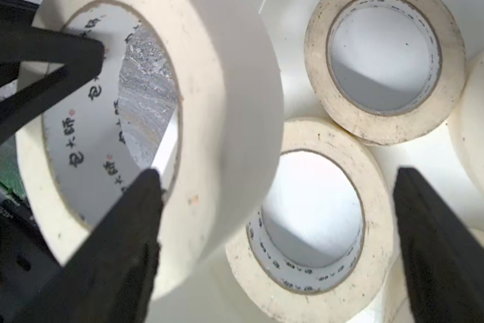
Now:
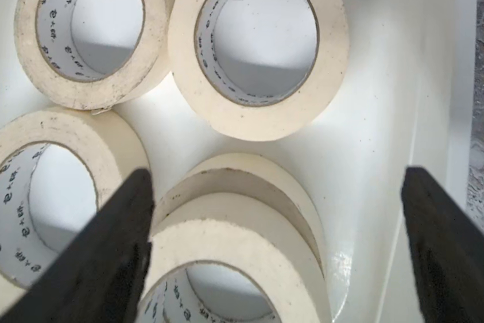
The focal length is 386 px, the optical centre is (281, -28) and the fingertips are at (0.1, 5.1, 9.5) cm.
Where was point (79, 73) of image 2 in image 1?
[354, 100]
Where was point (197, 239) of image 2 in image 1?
out of view
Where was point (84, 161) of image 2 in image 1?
[356, 188]
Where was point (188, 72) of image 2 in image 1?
[480, 143]
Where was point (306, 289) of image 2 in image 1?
out of view
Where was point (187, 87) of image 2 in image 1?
[474, 157]
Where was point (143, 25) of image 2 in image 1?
[436, 80]
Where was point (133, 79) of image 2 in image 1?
[419, 128]
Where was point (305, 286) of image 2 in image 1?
out of view
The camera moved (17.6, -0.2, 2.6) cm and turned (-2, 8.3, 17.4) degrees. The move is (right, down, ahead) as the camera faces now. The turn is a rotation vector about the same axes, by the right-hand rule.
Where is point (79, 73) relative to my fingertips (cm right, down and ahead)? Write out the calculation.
In image 1: (354, 100)
Lens distortion: small
Corrected for the turn = (354, 100) rotated by (2, -8.3, -17.4) degrees = (329, 64)
Shift in x = 329 − 79 = 250 px
Pixels from centre = 329 − 281 = 48 px
Depth = (focal length × move right − pixels from centre × move ahead) ÷ shift = (386 × 17.6 − 48 × 2.6) ÷ 250 = (6793.6 − 124.8) ÷ 250 = 6668.8 ÷ 250 = 26.7 cm
Right of the camera ≈ -14.0 cm
Down from the camera ≈ 6.5 cm
Offset = (right, down, depth) − fingertips = (-14.0, 6.5, 26.7) − (0.1, 5.1, 9.5) = (-14.1, 1.4, 17.2) cm
Between the fingers? no
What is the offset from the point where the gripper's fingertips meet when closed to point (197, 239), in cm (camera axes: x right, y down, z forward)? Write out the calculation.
In image 1: out of view, so can't triangulate
Estimated depth ≈ 19.6 cm
Right of the camera ≈ -4.3 cm
Down from the camera ≈ 12.6 cm
Offset = (right, down, depth) − fingertips = (-4.3, 12.6, 19.6) − (0.1, 5.1, 9.5) = (-4.4, 7.5, 10.1) cm
Between the fingers? no
